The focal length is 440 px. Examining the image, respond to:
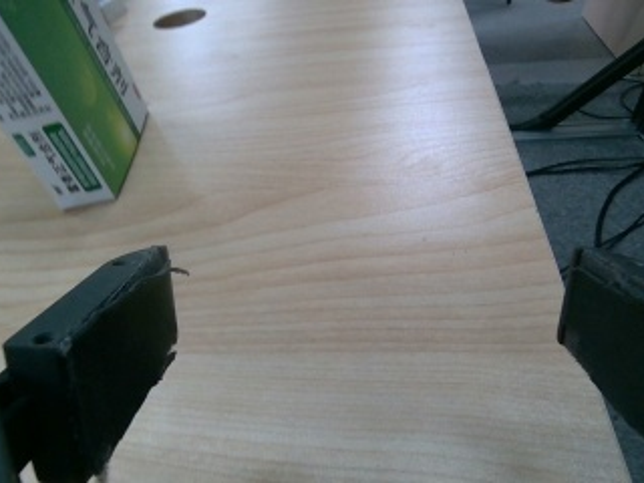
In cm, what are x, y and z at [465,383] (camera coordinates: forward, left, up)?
(12.6, -4.2, -4.1)

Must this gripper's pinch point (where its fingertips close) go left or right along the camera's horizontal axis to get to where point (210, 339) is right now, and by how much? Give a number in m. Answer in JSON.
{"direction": "left", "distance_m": 0.049}

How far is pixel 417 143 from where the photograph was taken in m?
0.21

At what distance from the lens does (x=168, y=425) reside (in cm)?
13.0

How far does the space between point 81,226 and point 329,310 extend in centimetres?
12.9

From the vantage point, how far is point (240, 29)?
1.180 feet

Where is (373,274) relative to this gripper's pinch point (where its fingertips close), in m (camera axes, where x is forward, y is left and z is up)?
(0.048, -0.008, -0.006)

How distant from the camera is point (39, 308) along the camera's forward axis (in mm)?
170

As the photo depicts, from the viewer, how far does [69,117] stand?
187 millimetres

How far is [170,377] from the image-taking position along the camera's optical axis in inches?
5.55

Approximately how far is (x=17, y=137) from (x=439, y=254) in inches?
7.13

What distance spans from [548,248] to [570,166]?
113.3 centimetres

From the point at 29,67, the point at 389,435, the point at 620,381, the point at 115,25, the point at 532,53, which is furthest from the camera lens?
the point at 532,53

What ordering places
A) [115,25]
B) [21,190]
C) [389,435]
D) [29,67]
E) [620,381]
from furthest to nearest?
[115,25], [21,190], [29,67], [389,435], [620,381]

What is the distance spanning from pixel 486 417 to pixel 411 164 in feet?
0.39

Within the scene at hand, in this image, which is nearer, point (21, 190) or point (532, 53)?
point (21, 190)

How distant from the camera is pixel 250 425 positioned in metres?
0.13

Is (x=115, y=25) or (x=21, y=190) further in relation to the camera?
(x=115, y=25)

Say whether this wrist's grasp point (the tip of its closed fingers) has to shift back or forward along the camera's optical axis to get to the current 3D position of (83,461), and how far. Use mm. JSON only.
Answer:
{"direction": "back", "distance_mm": 49}

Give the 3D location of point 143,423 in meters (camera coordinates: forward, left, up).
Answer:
(0.131, 0.053, -0.054)

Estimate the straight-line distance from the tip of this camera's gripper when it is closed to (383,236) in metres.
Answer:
0.06

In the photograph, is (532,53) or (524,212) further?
(532,53)

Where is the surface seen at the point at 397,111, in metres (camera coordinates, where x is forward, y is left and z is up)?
(0.237, -0.041, 0.071)

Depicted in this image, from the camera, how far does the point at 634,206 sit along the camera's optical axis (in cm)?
99.3

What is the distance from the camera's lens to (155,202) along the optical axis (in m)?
0.21

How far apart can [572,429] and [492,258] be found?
0.203 ft

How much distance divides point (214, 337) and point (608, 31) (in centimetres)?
190.2
